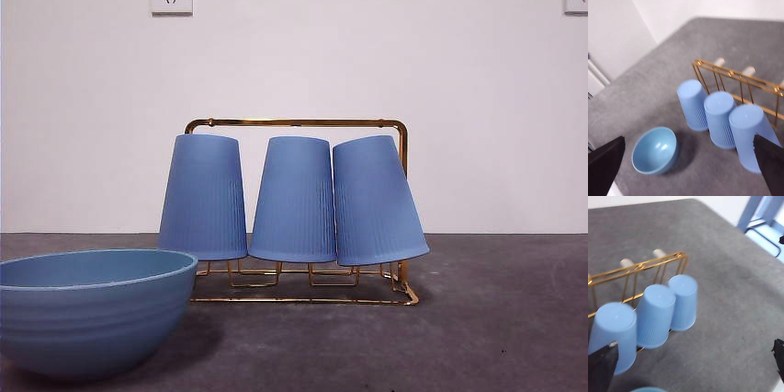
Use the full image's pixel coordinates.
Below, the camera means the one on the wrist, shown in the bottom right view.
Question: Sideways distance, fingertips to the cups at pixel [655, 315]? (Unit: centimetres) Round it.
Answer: left: 7 centimetres

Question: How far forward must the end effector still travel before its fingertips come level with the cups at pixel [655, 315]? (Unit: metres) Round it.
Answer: approx. 0.22 metres

